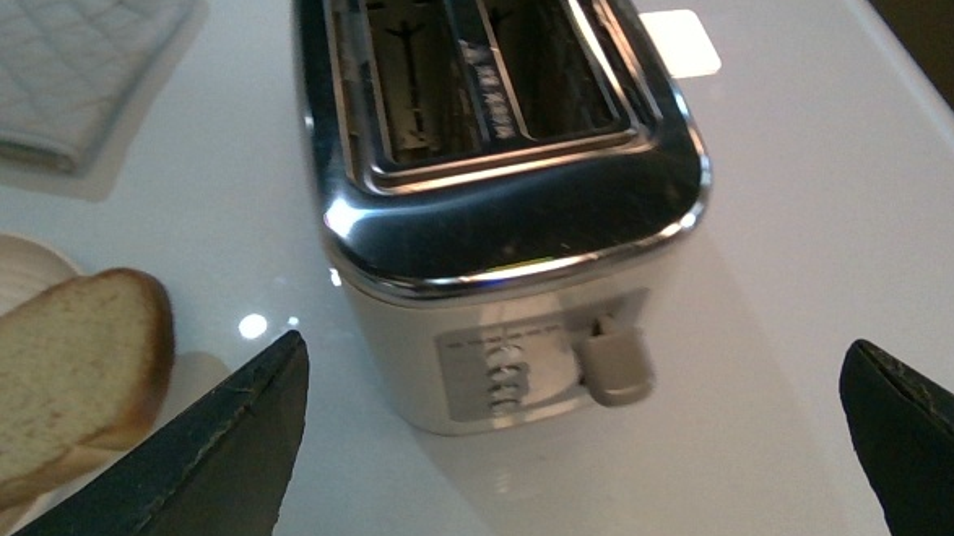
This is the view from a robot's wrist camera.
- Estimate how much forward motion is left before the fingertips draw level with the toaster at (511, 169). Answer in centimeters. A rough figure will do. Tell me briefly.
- Looks like 14 cm.
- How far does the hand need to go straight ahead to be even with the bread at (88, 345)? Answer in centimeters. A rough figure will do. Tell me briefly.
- Approx. 17 cm.
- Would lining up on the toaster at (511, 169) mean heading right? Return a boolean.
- false
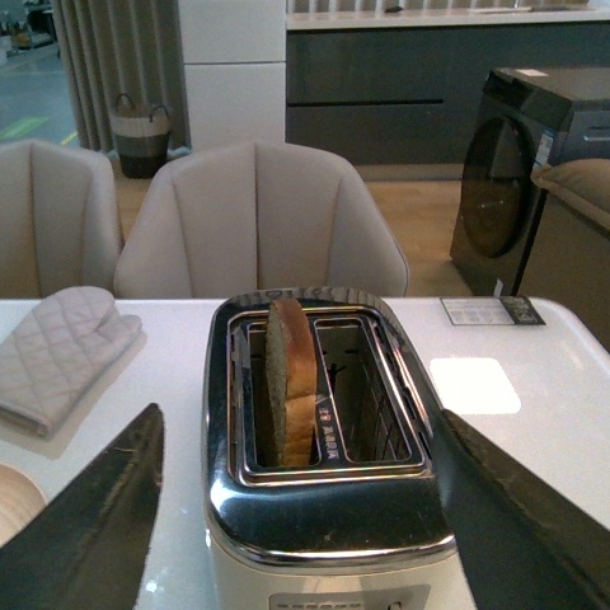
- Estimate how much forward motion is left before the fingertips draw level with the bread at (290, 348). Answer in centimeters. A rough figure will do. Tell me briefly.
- Looks like 18 cm.
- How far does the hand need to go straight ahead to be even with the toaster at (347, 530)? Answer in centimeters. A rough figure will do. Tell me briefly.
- Approx. 9 cm.
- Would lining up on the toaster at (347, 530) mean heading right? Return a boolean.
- true
